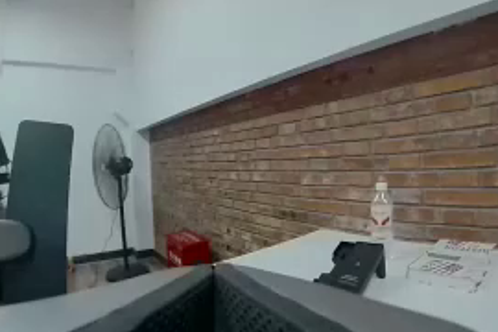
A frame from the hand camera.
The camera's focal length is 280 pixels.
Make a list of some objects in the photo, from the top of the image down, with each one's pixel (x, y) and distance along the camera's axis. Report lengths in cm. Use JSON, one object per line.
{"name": "standing electric fan", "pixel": [111, 166], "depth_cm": 245.3}
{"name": "clear plastic bottle", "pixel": [380, 222], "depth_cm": 71.2}
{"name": "red box", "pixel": [183, 248], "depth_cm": 171.8}

